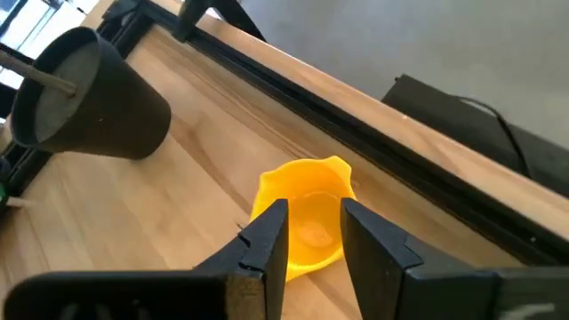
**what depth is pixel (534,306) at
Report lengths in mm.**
It's about 35 millimetres away.

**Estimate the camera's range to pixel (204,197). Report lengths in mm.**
Around 275 millimetres.

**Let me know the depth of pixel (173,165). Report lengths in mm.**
Roughly 305 millimetres from the viewpoint.

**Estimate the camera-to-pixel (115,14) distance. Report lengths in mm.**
I'd say 402 millimetres.

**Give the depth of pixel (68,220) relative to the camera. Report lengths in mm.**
Its depth is about 347 millimetres.

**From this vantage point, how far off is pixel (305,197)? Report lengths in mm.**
Depth: 223 millimetres.

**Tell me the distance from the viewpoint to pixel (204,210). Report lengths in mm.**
I'd estimate 270 millimetres.

